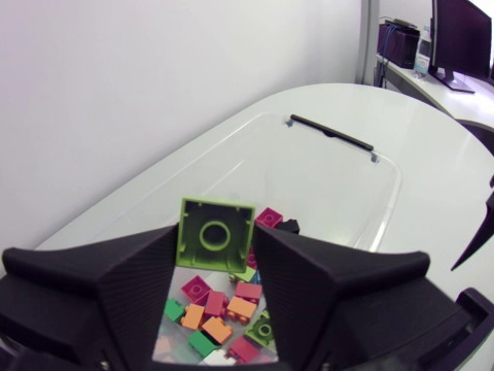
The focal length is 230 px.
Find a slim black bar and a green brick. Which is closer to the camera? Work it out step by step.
Slim black bar: at (331, 133), depth ≈ 22.9 cm
Green brick: at (215, 235), depth ≈ 10.4 cm
Compare the depths: 10.4 < 22.9
Answer: green brick
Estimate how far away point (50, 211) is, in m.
0.395
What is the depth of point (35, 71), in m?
0.276
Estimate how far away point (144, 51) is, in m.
0.402
